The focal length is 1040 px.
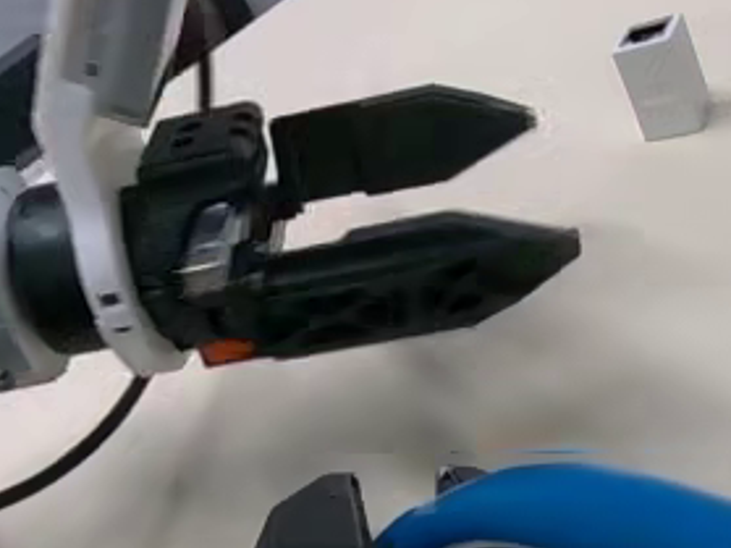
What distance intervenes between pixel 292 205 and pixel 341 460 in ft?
0.245

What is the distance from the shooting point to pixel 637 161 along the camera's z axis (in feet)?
1.131

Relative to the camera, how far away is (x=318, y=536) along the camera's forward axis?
78mm

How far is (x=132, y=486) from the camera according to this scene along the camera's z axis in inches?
13.31

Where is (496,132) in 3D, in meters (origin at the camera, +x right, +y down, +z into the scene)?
(0.035, -0.037, 0.290)

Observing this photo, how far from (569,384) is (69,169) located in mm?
138

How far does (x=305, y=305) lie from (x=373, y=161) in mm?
71

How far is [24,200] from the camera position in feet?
0.873

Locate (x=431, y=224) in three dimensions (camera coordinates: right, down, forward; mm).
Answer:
(15, -10, 234)

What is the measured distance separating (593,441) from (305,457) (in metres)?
0.091

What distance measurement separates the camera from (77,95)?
22.0 centimetres

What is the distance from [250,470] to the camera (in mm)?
315

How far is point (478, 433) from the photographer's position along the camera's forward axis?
0.277 m

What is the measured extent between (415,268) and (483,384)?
0.240ft

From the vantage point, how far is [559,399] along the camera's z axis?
10.74 inches

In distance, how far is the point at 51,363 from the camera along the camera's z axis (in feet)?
0.903

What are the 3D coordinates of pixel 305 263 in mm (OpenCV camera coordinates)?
(-14, -2, 238)
